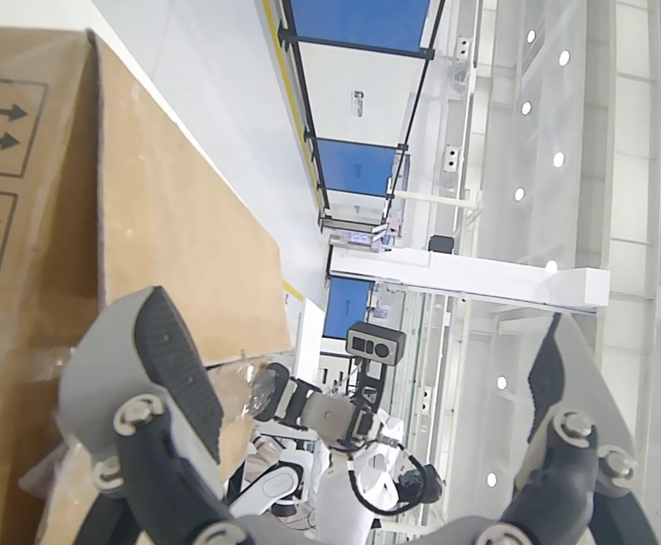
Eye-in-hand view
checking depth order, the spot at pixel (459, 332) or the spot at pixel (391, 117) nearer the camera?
the spot at pixel (391, 117)
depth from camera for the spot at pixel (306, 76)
3.47 m
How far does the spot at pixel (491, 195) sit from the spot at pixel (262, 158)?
4.87 m
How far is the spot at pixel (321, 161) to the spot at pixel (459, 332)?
3.75 m
